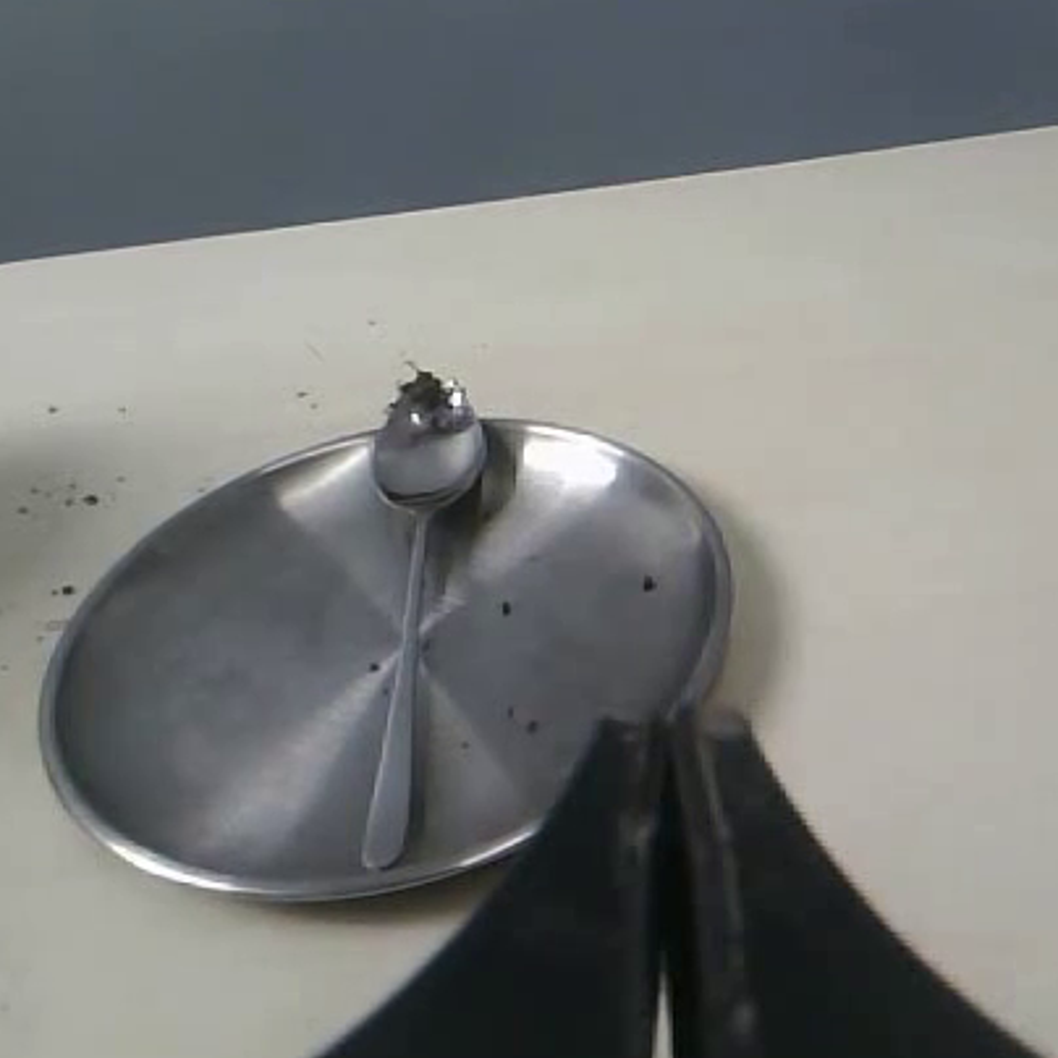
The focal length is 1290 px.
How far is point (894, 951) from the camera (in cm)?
7.8
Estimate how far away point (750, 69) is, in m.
0.884
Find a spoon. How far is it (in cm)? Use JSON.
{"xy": [428, 451], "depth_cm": 44.3}
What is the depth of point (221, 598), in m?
0.425
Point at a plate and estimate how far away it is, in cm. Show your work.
Pixel: (218, 679)
Opposite edges: (54, 779), (722, 540)
Size in the image = √((722 - 54)² + (779 - 540)²) = 709 px
True size ≈ 20.4 cm
Depth = focal length · true size / size in the image = 1290 · 20.4 / 709 = 37.1 cm
